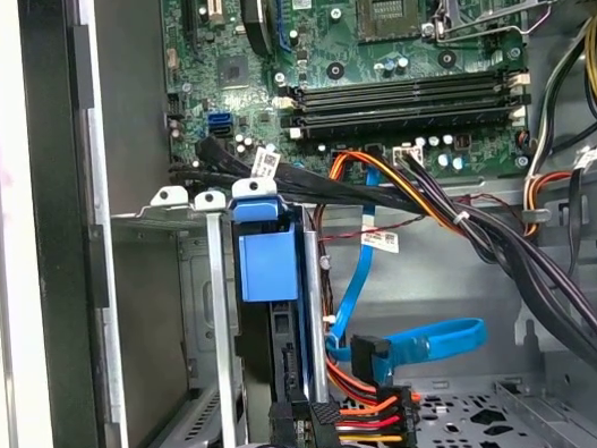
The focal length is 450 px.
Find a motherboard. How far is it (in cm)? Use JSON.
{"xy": [304, 66], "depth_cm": 31.3}
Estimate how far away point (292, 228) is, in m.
0.182
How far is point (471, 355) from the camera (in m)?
0.322
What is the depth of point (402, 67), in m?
0.300
